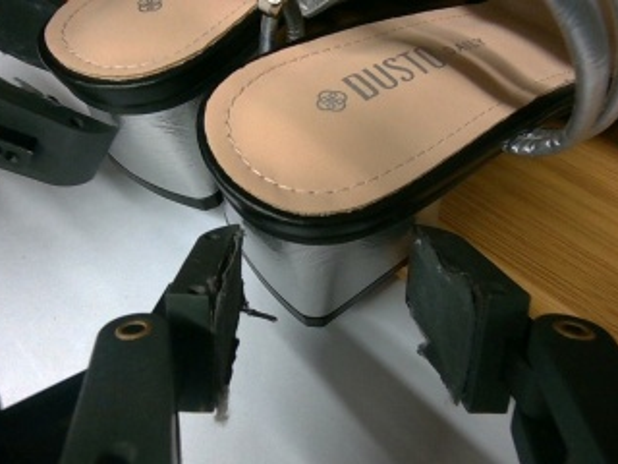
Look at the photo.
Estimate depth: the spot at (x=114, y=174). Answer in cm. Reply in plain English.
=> The spot at (x=114, y=174) has a depth from the camera of 16.4cm.
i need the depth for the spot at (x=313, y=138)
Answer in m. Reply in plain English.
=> From the lens, the spot at (x=313, y=138) is about 0.073m away.
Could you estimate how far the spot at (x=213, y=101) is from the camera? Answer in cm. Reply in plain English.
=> The depth of the spot at (x=213, y=101) is 7.7cm.
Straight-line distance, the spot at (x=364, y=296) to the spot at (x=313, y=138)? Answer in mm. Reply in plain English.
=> The spot at (x=313, y=138) lies at a distance from the spot at (x=364, y=296) of about 69mm.
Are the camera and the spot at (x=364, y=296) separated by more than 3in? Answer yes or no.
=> yes
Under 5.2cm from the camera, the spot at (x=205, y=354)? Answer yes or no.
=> no
